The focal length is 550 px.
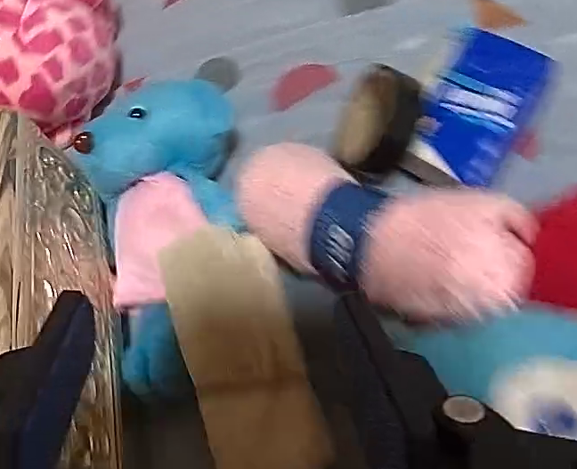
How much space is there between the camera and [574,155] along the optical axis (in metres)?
0.215

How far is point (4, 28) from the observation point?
0.257 metres

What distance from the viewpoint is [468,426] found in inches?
3.03

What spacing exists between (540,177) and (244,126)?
0.497ft

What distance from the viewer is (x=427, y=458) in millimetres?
75

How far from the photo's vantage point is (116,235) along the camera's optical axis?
0.791 ft

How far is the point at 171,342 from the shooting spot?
214 millimetres

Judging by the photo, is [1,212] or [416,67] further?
[416,67]

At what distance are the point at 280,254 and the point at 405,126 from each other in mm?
72

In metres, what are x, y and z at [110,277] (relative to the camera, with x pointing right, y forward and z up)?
(-0.079, 0.238, -0.021)

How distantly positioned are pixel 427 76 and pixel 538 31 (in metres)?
0.064

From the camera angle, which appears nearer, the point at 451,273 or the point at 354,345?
the point at 354,345

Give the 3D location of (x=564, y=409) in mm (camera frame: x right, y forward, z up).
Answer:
(74, 127, -48)

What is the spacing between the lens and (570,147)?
0.712ft

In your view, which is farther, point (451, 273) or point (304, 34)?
point (304, 34)

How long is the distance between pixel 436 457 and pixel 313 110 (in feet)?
0.716

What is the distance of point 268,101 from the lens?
284 millimetres

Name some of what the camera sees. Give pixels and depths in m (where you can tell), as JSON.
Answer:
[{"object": "small blue box", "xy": [490, 105], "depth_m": 0.211}, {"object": "navy band", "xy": [345, 230]}, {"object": "small blue bear", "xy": [160, 194], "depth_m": 0.230}]
